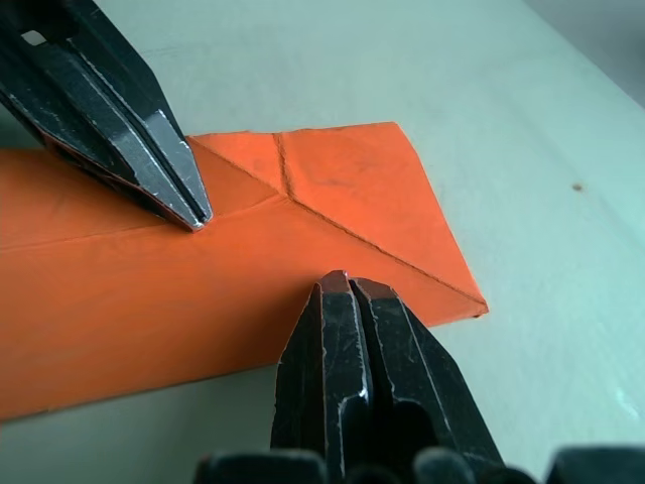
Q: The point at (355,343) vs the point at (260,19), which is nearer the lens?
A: Looks like the point at (355,343).
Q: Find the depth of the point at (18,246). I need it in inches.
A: Around 4.0 inches.
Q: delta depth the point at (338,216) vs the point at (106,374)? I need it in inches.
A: By about 1.2 inches.
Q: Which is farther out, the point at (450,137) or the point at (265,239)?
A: The point at (450,137) is deeper.
